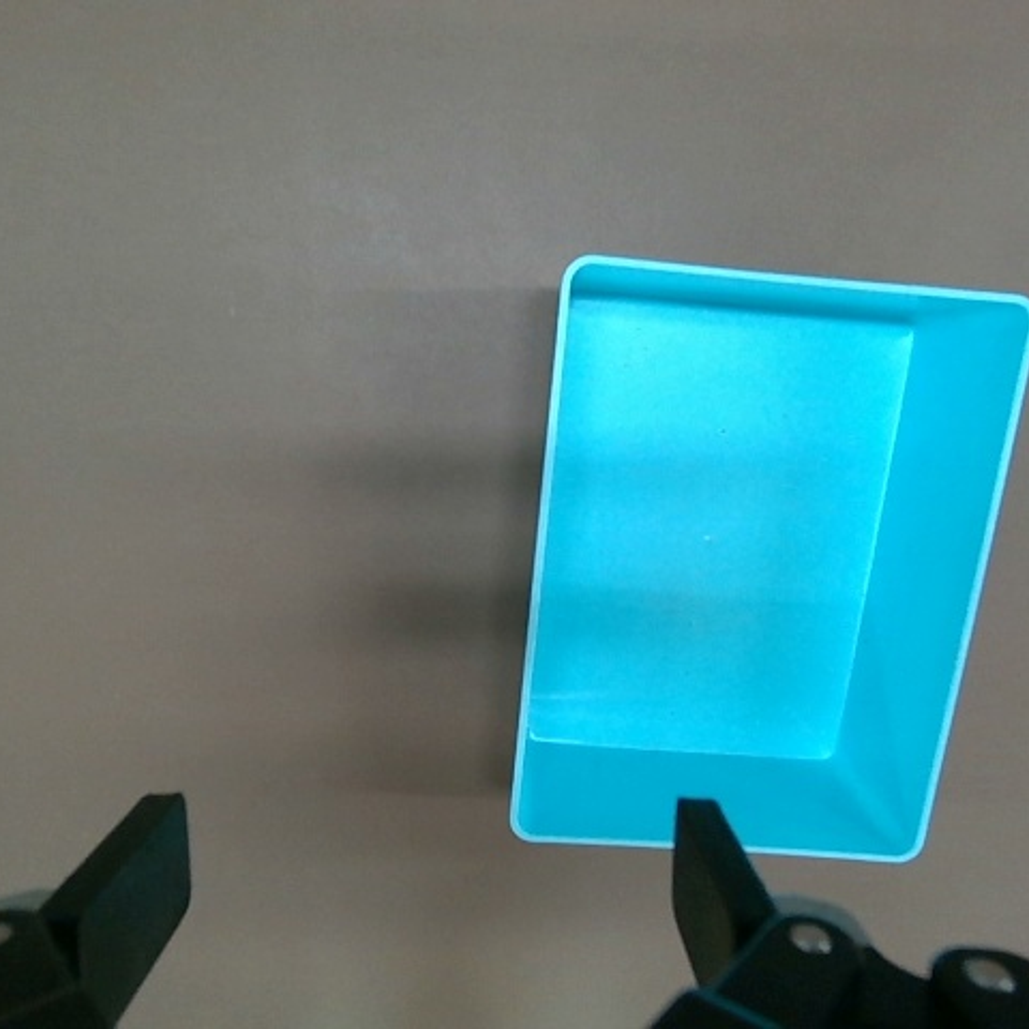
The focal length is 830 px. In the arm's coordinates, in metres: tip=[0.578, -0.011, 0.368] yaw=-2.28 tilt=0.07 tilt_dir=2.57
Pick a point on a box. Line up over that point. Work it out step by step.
Box: at (747, 558)
Where the gripper would land: (465, 501)
Error right in the picture ≈ 0.183 m
Error up in the picture ≈ -0.039 m
Picture right, in the arm's axes = (cos(yaw), sin(yaw)) = (cos(-2.28), sin(-2.28)) = (-0.651, -0.759)
Picture up, in the arm's axes = (-sin(yaw), cos(yaw)) = (0.759, -0.651)
Move = error right · picture right + error up · picture up = 0.183 · (-0.651, -0.759) + (-0.039) · (0.759, -0.651) = (-0.149, -0.114) m
New position = tip + move = (0.578, -0.011) + (-0.149, -0.114) = (0.429, -0.125) m
Length of the move = √((-0.149)² + (-0.114)²) = 0.188 m
Lined up to begin with (within 0.02 m)? 0.188 ≥ 0.02, so no
